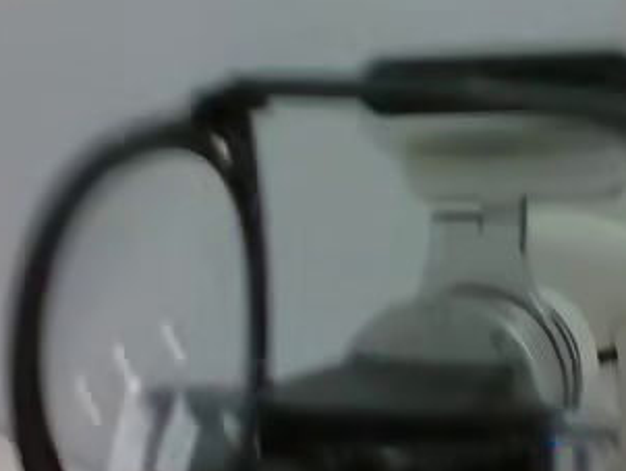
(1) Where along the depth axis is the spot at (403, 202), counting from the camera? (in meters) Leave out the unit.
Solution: 0.770
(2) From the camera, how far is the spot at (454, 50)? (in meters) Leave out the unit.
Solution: 0.761
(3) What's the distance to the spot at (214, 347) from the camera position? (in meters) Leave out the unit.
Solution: 0.766
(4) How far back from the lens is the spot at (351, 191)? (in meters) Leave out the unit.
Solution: 0.774
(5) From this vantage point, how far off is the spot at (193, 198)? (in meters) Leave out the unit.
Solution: 0.784
